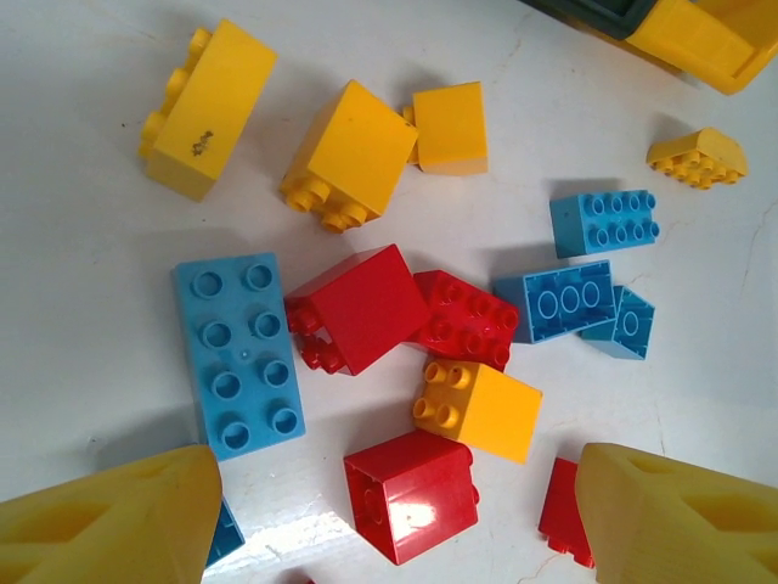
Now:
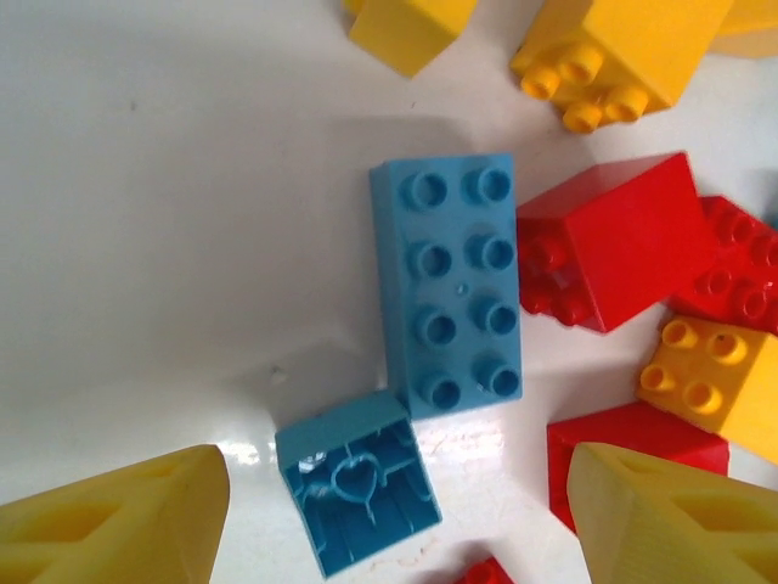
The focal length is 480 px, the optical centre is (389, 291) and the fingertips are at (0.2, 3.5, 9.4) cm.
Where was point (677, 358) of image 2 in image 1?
[435, 390]
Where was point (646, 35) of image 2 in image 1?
[353, 172]
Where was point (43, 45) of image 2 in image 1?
out of view
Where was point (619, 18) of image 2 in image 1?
[331, 162]
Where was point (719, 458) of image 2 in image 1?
[461, 458]
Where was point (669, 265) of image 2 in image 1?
[395, 322]
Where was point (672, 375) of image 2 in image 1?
[431, 403]
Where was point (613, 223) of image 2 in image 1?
[348, 296]
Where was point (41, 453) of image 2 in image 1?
out of view
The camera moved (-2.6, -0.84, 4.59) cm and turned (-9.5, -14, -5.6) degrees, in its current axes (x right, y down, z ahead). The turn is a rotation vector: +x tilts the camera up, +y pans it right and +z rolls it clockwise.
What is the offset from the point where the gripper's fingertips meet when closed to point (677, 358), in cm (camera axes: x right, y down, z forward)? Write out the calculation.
Match in image 1: (435, 390)
Lens distortion: small
With the camera's turn undone = (435, 390) rotated by (9.5, 14, 5.6) degrees = (550, 322)
Parallax in x = 550 - 677 = -127 px
Pixels from centre = 550 - 389 = 161 px
Depth = (focal length · move right - pixels from centre · move ahead) / parallax = (480 · (-2.6) - 161 · 4.59) / (-127) = (-1248 - 738.99) / (-127) = -1986.99 / (-127) = 15.6 cm
Right of the camera = (x - centre x) · depth / focal length = (677 - 389) · 15.6 / 480 = 9.4 cm
Down from the camera = (y - centre y) · depth / focal length = (358 - 291) · 15.6 / 480 = 2.2 cm
Offset = (right, down, depth) - fingertips = (9.4, 2.2, 15.6) - (0.2, 3.5, 9.4) = (9.2, -1.3, 6.2) cm
Would closing now pinch that exact spot? no
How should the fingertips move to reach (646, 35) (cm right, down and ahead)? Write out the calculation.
Match in image 1: (353, 172)
Lens distortion: small
With the camera's turn undone = (353, 172) rotated by (9.5, 14, 5.6) degrees = (490, 83)
Parallax in x = 490 - 646 = -156 px
Pixels from centre = 490 - 389 = 101 px
Depth = (focal length · move right - pixels from centre · move ahead) / parallax = (480 · (-2.6) - 101 · 4.59) / (-156) = (-1248 - 463.59) / (-156) = -1711.59 / (-156) = 11.0 cm
Right of the camera = (x - centre x) · depth / focal length = (646 - 389) · 11.0 / 480 = 5.9 cm
Down from the camera = (y - centre y) · depth / focal length = (35 - 291) · 11.0 / 480 = -5.9 cm
Offset = (right, down, depth) - fingertips = (5.9, -5.9, 11.0) - (0.2, 3.5, 9.4) = (5.7, -9.4, 1.6) cm
Would closing now pinch that exact spot? no
